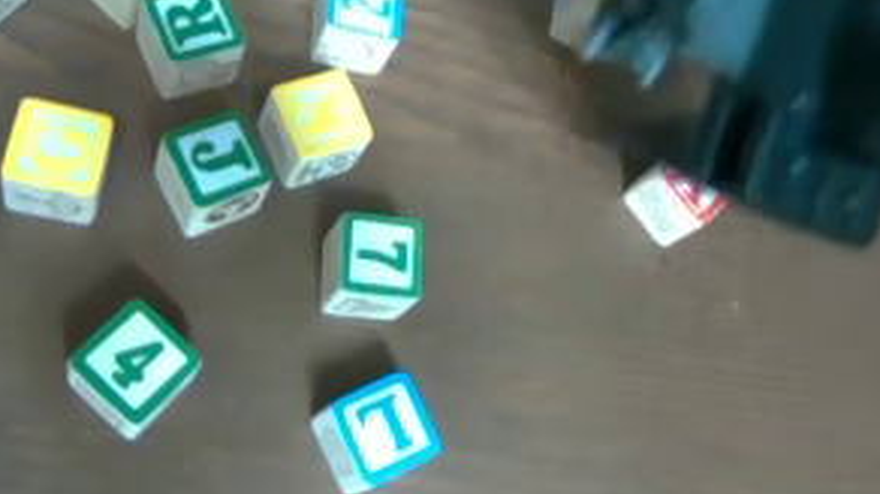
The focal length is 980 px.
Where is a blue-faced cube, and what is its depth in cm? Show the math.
Pixel: (360, 1)
Edges: (316, 8), (401, 29)
Size in pixels = √((401 − 316)² + (29 − 8)²) = 88 px
Actual size ≈ 3.4 cm
Distance = focal length × actual size / size in pixels = 980 × 3.4 / 88 = 37.9 cm
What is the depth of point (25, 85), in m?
0.359
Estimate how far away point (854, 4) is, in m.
0.279
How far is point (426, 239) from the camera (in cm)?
39.0
